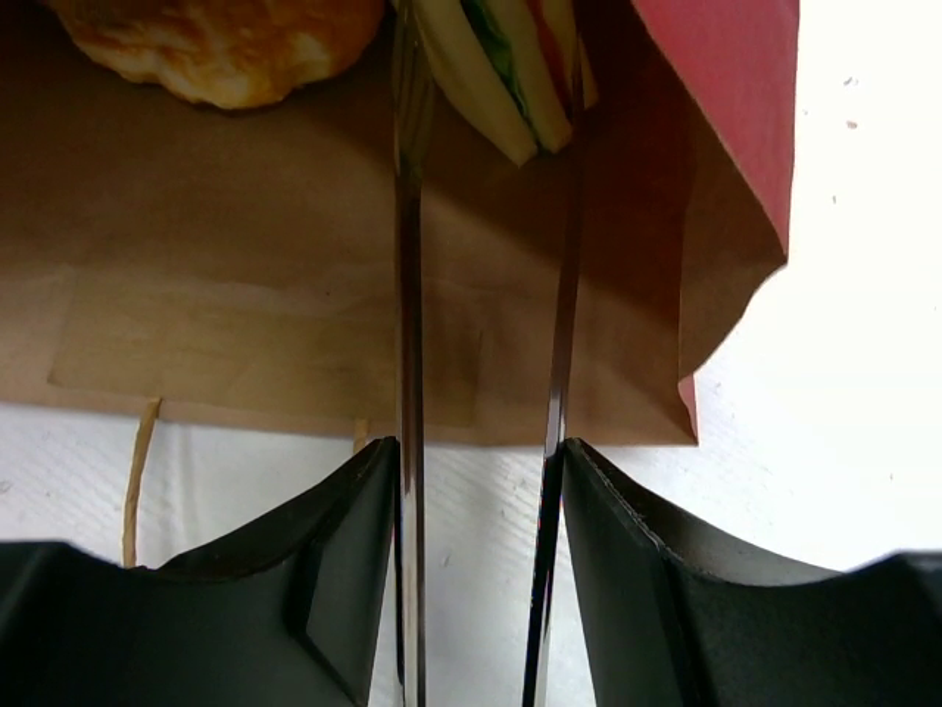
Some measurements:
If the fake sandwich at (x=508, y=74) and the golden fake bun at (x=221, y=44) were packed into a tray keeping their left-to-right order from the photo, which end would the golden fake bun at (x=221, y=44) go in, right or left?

left

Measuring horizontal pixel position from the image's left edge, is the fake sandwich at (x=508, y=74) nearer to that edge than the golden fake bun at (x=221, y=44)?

no

